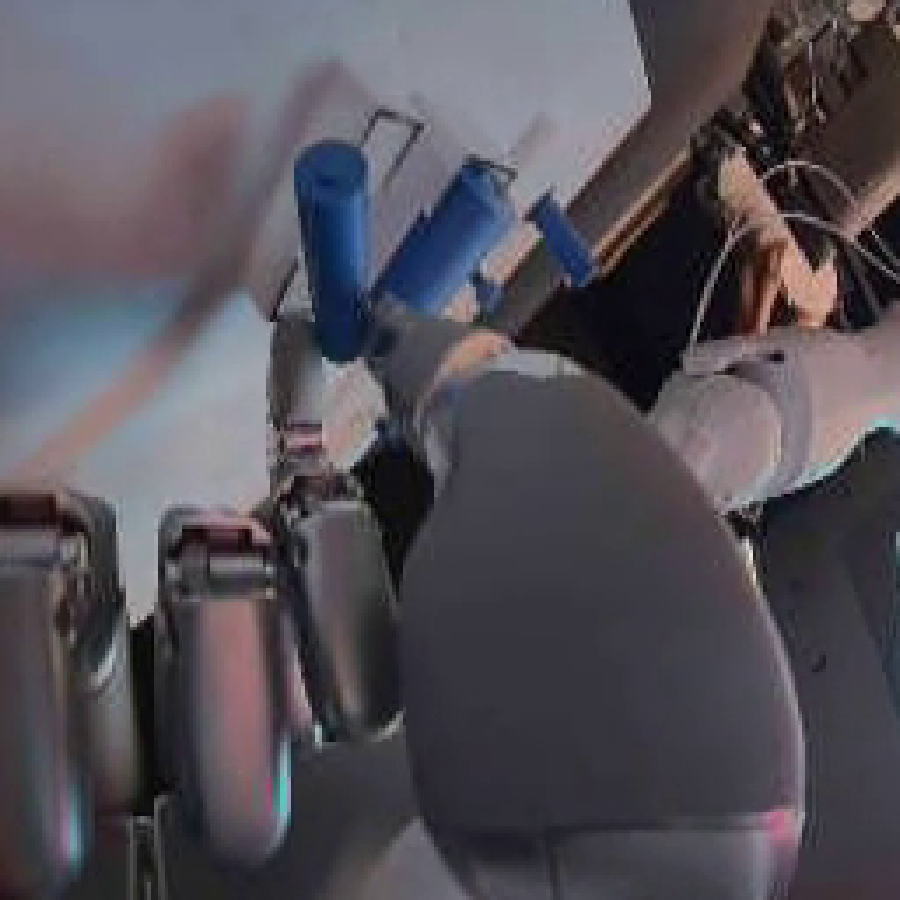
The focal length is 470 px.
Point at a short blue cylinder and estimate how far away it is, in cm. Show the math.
Location: (442, 250)
Edges: (420, 218), (477, 264)
Apparent size = √((477 - 420)² + (264 - 218)²) = 73 px
True size ≈ 2.0 cm
Distance = focal length × true size / apparent size = 470 × 2.0 / 73 = 12.9 cm
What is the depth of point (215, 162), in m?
0.084
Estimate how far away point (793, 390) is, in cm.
29.7
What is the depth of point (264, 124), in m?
0.085
